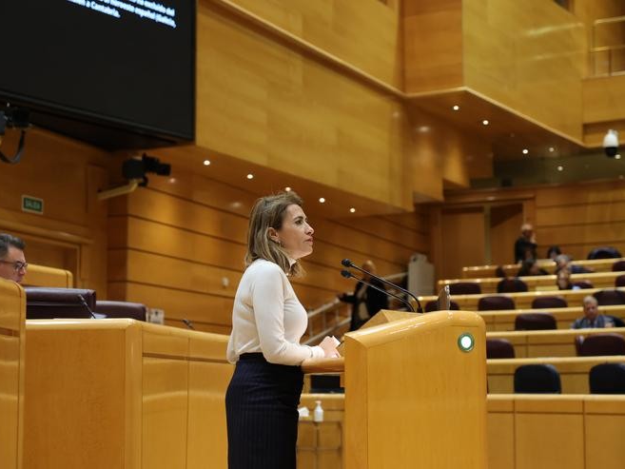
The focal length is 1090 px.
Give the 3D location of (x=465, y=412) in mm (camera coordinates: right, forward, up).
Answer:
(462, 3297, -537)

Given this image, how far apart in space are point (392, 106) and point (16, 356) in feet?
33.7

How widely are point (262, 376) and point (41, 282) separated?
299 centimetres

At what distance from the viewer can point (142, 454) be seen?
3812 millimetres

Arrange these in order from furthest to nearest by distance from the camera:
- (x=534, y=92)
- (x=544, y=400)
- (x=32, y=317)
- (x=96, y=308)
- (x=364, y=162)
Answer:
(x=534, y=92) → (x=364, y=162) → (x=544, y=400) → (x=96, y=308) → (x=32, y=317)

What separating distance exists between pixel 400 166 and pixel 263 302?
10.5 meters

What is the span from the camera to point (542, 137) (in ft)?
49.8

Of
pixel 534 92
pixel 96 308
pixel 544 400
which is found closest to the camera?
pixel 96 308

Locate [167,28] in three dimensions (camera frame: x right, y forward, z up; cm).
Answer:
(-118, 891, 169)

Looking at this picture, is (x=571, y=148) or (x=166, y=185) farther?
(x=571, y=148)

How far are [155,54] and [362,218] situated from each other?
6127 mm

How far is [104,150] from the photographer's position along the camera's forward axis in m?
9.86

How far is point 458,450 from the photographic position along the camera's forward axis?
3.26 meters

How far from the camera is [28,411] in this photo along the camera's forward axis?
12.2 ft

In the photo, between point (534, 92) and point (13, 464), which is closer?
point (13, 464)

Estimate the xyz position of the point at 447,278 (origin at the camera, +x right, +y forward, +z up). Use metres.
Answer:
(2.04, 16.50, -0.66)

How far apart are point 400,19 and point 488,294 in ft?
11.7

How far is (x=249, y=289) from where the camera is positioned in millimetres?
2984

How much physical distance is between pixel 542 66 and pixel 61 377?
12.3 meters

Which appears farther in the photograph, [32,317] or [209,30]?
[209,30]

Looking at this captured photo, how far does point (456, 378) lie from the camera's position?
327cm

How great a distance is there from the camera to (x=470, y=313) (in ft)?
10.9

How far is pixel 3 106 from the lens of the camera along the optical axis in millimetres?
7911
